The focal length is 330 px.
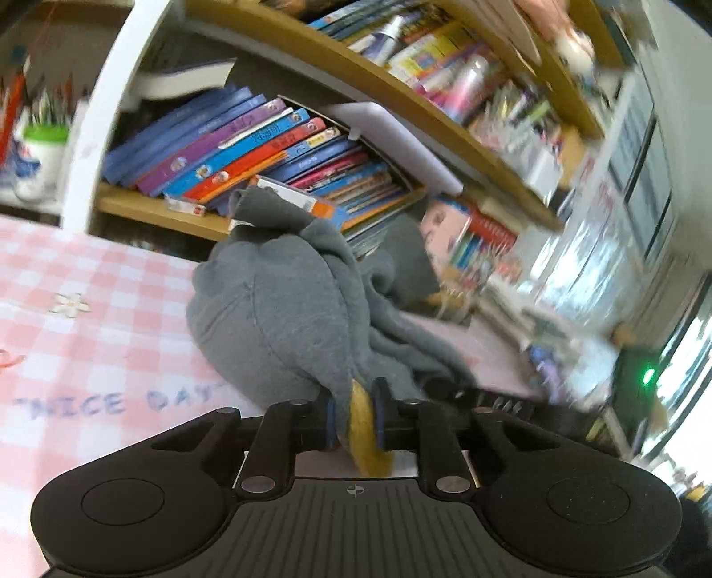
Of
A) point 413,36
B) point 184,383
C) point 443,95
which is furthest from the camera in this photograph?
point 443,95

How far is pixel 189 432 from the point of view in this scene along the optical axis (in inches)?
3.05

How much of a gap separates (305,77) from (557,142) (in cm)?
60.6

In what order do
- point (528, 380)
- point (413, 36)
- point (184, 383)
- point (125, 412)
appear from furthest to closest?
point (528, 380) → point (413, 36) → point (184, 383) → point (125, 412)

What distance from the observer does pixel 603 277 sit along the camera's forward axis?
169.3 centimetres

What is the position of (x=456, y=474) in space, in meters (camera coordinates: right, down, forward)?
(0.021, 0.036, 0.062)

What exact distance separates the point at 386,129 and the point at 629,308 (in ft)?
10.337

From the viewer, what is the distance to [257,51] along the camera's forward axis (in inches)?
14.52

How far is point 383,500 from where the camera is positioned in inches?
2.18

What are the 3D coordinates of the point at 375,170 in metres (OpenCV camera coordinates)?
(0.030, -0.221, 0.509)

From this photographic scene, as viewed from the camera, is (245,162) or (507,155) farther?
(507,155)

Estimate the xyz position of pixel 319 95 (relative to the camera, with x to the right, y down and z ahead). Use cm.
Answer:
(-6.1, -34.8, 46.8)

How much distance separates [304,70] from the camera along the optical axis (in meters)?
0.412

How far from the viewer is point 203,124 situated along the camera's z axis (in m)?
0.370

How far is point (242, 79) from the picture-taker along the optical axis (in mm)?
413

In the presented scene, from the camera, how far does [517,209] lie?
0.728m

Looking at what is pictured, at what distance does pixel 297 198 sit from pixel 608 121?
0.832m

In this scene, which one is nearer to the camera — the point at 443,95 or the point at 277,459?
the point at 277,459

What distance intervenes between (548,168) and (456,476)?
70.4cm

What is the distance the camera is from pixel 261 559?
0.130ft

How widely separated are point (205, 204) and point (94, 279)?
0.214 metres

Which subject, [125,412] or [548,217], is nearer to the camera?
[125,412]

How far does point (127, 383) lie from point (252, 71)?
48.1 centimetres
